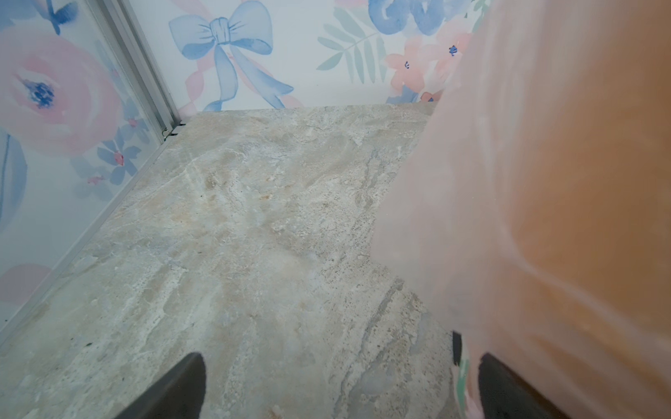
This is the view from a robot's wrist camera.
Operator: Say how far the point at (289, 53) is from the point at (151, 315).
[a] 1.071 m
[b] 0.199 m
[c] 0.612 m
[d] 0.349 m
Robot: [d]
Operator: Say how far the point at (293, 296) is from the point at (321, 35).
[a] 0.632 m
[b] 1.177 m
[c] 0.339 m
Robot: [c]
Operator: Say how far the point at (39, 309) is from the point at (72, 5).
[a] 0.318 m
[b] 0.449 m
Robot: [a]
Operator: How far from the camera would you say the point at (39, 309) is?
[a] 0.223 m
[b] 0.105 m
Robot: [a]
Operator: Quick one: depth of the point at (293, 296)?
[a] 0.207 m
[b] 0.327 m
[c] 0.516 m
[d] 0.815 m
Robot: [a]
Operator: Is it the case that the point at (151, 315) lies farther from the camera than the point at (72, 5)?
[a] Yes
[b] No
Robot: [b]
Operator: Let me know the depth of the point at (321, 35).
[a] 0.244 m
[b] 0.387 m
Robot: [b]
